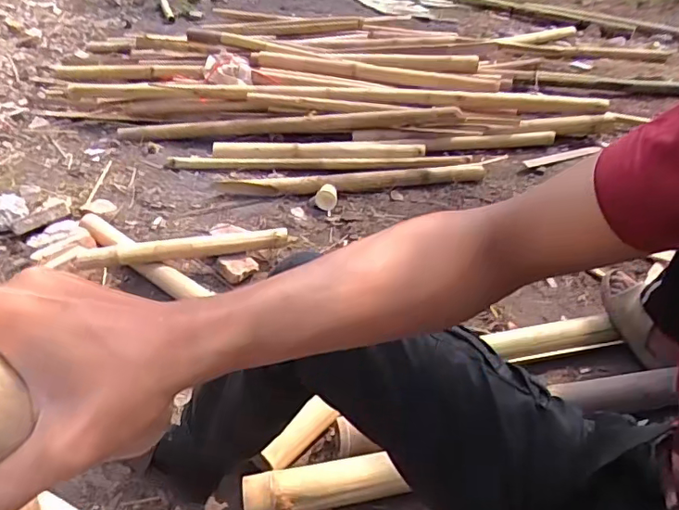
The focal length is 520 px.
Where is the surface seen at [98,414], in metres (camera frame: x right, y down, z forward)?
(-0.110, 0.073, 0.232)

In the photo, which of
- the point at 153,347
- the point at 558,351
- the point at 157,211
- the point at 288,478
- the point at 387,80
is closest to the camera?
the point at 153,347

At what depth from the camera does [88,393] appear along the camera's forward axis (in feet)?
0.756

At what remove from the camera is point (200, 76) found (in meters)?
2.360

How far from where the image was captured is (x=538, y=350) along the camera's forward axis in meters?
1.252

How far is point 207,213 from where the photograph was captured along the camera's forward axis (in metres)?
1.656

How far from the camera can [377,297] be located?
33.4 cm

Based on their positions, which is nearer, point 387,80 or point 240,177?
point 240,177

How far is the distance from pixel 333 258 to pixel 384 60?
8.154ft

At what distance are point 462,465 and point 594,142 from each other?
228.9 centimetres

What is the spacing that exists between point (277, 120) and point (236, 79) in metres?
0.293

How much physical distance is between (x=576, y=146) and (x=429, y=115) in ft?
2.347

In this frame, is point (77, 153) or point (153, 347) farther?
point (77, 153)

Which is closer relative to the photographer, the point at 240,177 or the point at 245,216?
the point at 245,216

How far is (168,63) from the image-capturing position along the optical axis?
254.4 centimetres

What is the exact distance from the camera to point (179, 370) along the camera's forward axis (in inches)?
10.29

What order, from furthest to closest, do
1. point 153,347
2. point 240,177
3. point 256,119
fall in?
point 256,119 → point 240,177 → point 153,347

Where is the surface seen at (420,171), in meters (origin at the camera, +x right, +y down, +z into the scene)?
(0.294, -0.309, 1.946)

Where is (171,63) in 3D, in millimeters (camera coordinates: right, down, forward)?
(-835, -952, 2540)

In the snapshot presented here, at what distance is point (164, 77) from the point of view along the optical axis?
2.459m

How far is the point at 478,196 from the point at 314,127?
70.3cm

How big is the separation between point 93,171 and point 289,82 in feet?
3.041

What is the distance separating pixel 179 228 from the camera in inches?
62.74
